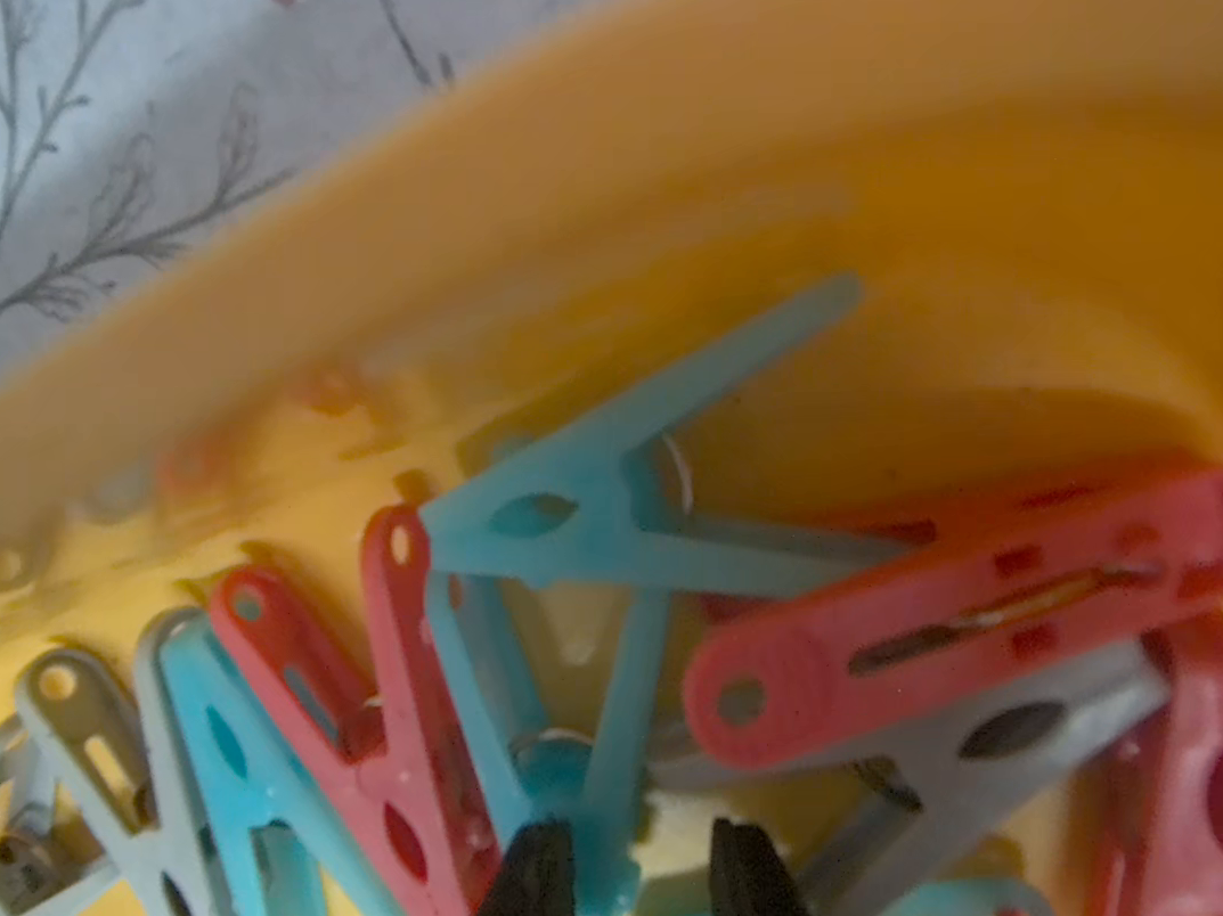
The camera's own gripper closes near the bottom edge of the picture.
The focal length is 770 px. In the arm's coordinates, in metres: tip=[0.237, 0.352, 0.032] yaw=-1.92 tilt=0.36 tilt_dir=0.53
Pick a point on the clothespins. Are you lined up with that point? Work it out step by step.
Clothespins: at (620, 703)
Going straight down, the gripper lands at: (664, 820)
Gap right in the image ≈ -0.004 m
Gap up in the image ≈ 0.019 m
Image right, in the arm's axes = (cos(yaw), sin(yaw)) = (cos(-1.92), sin(-1.92)) = (-0.342, -0.940)
Image up, in the arm's axes = (-sin(yaw), cos(yaw)) = (0.940, -0.342)
Move = gap right · image right + gap up · image up = -0.004 · (-0.342, -0.940) + 0.019 · (0.940, -0.342) = (0.019, -0.003) m
Goal = tip + move = (0.237, 0.352) + (0.019, -0.003) = (0.256, 0.349) m
Length of the move = √(0.019² + (-0.003)²) = 0.019 m
Lined up (within 0.02 m)? 0.019 < 0.02, so yes
